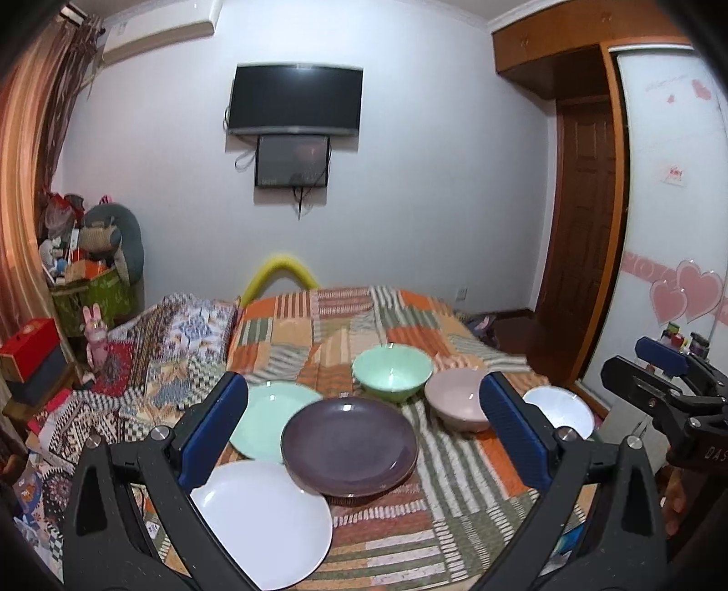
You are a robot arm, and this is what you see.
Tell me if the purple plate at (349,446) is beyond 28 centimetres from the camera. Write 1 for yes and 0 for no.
1
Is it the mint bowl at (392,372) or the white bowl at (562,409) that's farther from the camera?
The farther one is the mint bowl.
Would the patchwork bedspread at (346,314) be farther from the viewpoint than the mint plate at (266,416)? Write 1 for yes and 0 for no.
1
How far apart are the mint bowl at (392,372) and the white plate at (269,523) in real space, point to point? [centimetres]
Best guess: 36.8 centimetres.
